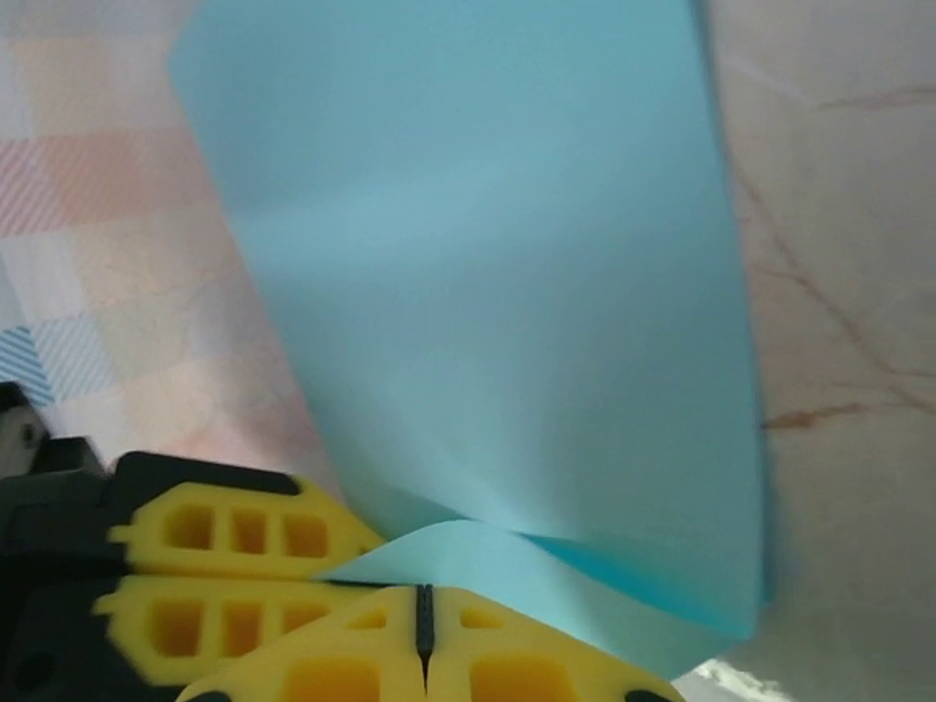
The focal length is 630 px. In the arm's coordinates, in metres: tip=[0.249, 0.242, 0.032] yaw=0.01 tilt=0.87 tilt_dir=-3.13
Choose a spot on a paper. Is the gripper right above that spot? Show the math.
Paper: at (476, 199)
Where the gripper would land: (530, 552)
Offset right in the image ≈ -0.015 m
Offset up in the image ≈ 0.056 m
Image right, in the arm's axes = (cos(yaw), sin(yaw)) = (cos(0.01), sin(0.01)) = (1.000, 0.010)
Image up, in the arm's axes = (-sin(yaw), cos(yaw)) = (-0.010, 1.000)
Move = offset right × image right + offset up × image up = -0.015 × (1.000, 0.010) + 0.056 × (-0.010, 1.000) = (-0.016, 0.056) m
Goal = tip + move = (0.249, 0.242) + (-0.016, 0.056) = (0.233, 0.298) m
Length of the move = √((-0.016)² + 0.056²) = 0.058 m
Lined up (within 0.02 m)? 0.058 ≥ 0.02, so no
